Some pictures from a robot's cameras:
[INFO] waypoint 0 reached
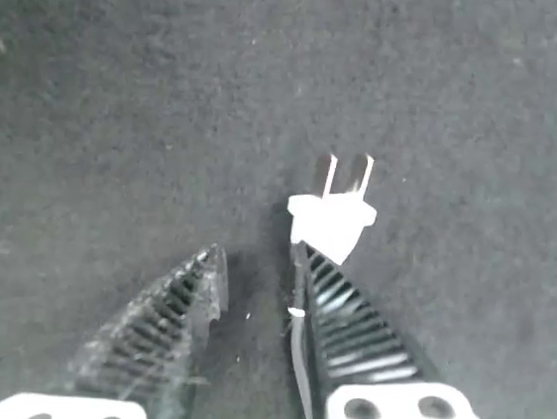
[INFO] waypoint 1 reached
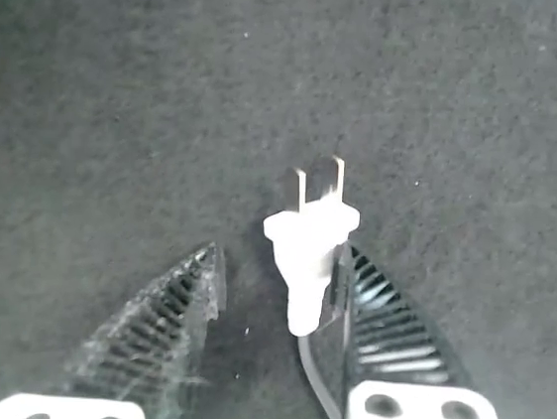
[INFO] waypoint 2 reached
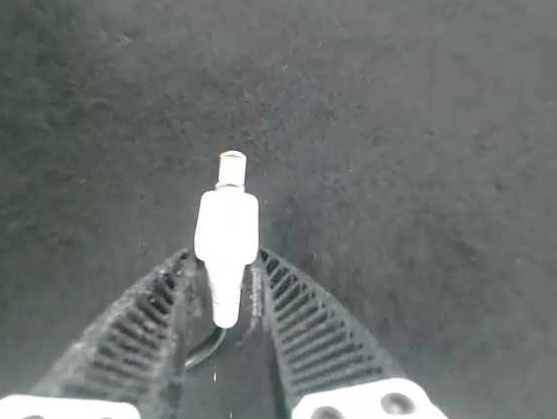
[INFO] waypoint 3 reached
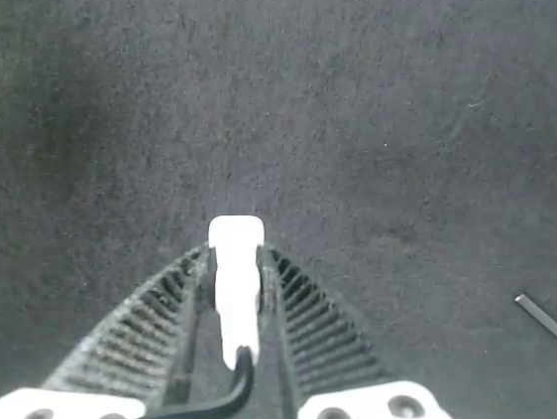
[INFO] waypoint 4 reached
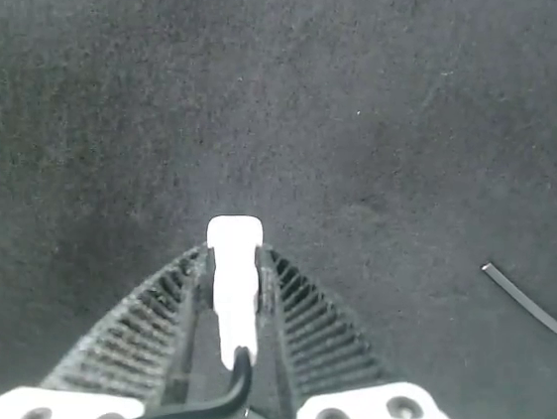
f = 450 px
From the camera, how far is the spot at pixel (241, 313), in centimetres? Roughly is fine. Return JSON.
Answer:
{"estimate_cm": 12}
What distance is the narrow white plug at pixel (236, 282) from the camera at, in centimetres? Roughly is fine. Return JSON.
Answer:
{"estimate_cm": 12}
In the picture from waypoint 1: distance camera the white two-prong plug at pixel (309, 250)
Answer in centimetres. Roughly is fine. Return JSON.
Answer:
{"estimate_cm": 12}
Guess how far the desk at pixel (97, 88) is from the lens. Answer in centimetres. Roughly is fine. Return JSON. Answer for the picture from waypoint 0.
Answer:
{"estimate_cm": 11}
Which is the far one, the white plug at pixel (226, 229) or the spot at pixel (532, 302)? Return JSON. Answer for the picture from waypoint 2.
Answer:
{"estimate": "spot at pixel (532, 302)"}
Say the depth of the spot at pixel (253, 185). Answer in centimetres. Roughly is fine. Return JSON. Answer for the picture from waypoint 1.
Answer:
{"estimate_cm": 12}
